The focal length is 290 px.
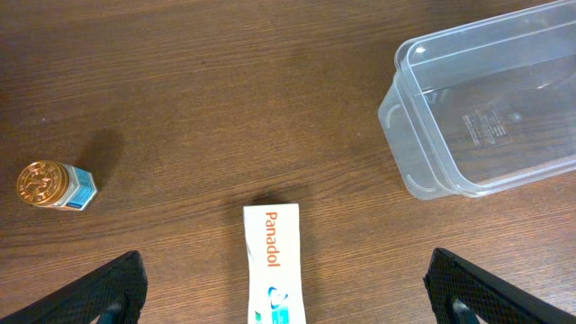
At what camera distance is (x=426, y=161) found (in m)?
0.228

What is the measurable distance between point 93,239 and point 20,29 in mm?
281

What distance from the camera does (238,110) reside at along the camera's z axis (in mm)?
323

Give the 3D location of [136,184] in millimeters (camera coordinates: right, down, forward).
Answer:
(-157, 22, 299)

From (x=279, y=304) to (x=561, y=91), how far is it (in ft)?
1.265

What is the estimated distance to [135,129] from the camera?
31.6 centimetres

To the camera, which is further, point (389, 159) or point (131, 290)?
point (389, 159)

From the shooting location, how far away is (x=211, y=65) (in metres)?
0.339

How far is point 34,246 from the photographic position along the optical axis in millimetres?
281

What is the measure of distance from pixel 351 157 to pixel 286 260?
12.6 centimetres

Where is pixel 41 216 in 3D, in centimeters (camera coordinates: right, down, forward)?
(-24.7, 5.4, 28.9)

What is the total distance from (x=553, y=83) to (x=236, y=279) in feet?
1.350

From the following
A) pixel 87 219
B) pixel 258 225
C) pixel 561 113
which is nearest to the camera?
pixel 258 225

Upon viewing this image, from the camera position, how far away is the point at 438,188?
0.772 ft

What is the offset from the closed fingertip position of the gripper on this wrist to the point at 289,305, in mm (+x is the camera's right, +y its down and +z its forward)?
(1, 83, 142)

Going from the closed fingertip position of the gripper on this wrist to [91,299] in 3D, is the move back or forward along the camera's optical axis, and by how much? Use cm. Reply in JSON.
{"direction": "back", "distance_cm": 2.5}

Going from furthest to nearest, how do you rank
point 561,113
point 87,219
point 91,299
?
point 561,113 > point 87,219 > point 91,299

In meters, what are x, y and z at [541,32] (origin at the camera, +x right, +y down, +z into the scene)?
(0.245, -0.126, 0.281)

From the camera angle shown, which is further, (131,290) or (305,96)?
(305,96)

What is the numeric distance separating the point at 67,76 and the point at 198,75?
15.1 centimetres

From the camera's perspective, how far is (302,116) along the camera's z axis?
12.65 inches

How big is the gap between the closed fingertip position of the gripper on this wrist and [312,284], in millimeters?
197

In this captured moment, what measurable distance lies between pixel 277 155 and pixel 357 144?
0.283 feet

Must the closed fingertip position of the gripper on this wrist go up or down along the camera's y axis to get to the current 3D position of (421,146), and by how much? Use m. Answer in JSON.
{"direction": "up", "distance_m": 0.047}

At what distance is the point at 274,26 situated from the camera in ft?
1.166

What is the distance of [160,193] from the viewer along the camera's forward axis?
296 mm

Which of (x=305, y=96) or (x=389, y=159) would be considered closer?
(x=389, y=159)
